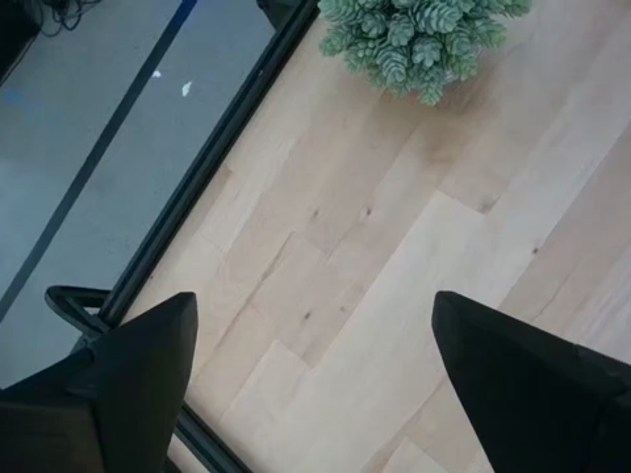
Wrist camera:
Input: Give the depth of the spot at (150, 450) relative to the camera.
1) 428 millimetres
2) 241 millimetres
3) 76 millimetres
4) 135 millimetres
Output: 3
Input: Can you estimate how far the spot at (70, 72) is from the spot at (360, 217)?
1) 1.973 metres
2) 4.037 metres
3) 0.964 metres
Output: 1
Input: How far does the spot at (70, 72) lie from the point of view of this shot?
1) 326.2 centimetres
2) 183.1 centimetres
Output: 2
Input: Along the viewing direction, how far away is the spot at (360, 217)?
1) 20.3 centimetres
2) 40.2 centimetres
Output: 2
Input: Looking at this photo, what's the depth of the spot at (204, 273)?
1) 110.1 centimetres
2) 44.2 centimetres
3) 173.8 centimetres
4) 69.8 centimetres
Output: 2
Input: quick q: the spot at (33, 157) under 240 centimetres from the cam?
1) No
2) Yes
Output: 2
